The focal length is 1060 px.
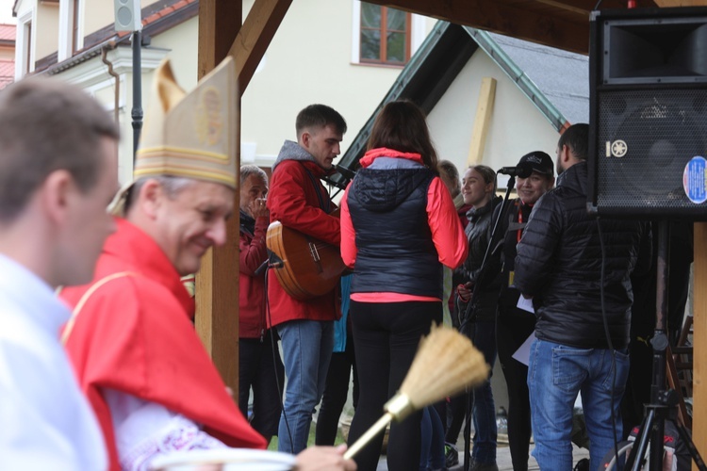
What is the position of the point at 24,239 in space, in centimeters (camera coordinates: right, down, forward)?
(-39, 1, 126)

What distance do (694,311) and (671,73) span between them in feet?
3.10

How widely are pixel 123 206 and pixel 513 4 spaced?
211 inches

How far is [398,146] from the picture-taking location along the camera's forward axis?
4.98m

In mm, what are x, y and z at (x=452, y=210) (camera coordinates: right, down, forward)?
(450, -114, 4840)

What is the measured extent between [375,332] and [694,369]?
1439 mm

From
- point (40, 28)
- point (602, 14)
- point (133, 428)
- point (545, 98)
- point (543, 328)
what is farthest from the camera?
point (40, 28)

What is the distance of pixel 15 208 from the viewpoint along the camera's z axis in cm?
126

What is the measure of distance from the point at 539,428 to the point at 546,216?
3.12 ft

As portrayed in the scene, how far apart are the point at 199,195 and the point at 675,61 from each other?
2.55m

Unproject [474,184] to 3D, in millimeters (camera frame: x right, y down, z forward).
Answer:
(789, -335, 6895)

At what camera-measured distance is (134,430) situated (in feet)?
5.85

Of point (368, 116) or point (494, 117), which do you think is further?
point (368, 116)

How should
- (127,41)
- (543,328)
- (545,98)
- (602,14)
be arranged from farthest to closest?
(127,41) > (545,98) > (543,328) > (602,14)

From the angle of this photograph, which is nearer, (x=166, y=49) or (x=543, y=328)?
(x=543, y=328)

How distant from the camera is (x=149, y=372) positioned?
1781 millimetres

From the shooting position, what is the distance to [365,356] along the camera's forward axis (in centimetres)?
493

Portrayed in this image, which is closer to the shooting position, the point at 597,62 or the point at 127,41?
the point at 597,62

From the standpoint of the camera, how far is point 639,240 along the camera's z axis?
4.77 m

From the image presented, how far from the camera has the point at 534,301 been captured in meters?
4.90

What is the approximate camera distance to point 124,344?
1.78 meters

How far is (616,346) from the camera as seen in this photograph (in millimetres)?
4680

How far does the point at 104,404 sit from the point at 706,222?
9.48 ft
